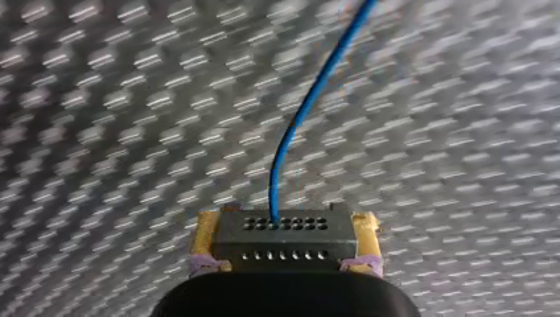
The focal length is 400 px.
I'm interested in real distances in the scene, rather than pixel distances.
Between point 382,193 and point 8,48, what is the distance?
0.187 metres

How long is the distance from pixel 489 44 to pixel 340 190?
9.6 cm

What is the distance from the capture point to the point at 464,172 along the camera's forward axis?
0.203 m

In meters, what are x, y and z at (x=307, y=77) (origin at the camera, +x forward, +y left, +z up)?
(0.175, -0.011, 0.041)

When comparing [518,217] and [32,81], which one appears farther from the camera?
[518,217]

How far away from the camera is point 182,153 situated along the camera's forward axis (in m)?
0.200

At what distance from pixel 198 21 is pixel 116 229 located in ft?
0.438

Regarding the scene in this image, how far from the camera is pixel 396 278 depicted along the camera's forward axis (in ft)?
0.828

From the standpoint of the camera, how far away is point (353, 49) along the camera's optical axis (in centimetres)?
16.8

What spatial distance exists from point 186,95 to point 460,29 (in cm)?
12.0

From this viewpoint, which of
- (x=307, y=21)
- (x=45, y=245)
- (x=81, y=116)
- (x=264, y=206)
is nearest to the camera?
(x=307, y=21)

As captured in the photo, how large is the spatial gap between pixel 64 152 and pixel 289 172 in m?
0.114

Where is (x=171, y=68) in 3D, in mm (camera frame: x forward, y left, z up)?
(174, 48, 44)

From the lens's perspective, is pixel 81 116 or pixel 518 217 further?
pixel 518 217

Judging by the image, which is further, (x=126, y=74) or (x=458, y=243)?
(x=458, y=243)

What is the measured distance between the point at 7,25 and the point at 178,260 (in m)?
0.152

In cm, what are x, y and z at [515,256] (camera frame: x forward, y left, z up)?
(23.8, -14.0, -5.2)

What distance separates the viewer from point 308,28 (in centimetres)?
16.3

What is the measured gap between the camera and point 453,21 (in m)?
0.161

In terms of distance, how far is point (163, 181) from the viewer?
0.691ft

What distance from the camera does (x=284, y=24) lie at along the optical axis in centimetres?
16.2

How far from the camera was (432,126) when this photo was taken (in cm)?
18.8

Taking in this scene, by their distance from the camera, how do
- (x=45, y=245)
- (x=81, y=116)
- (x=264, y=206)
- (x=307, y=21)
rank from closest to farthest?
(x=307, y=21), (x=81, y=116), (x=264, y=206), (x=45, y=245)
